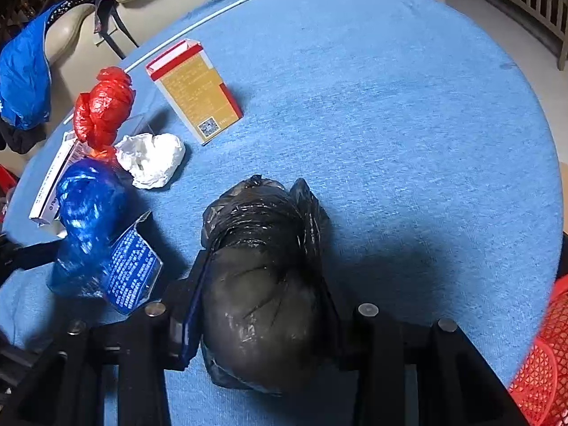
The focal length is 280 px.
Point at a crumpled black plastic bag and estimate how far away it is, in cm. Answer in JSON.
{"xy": [266, 271], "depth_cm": 9.7}
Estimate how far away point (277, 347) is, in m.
0.08
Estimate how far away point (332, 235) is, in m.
0.15
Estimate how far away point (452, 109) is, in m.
0.16
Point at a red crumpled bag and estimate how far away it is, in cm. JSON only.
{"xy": [103, 105], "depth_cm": 22.7}
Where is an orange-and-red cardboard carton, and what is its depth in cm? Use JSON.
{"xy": [195, 92], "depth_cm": 21.1}
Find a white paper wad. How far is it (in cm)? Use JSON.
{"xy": [152, 157], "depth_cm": 22.2}
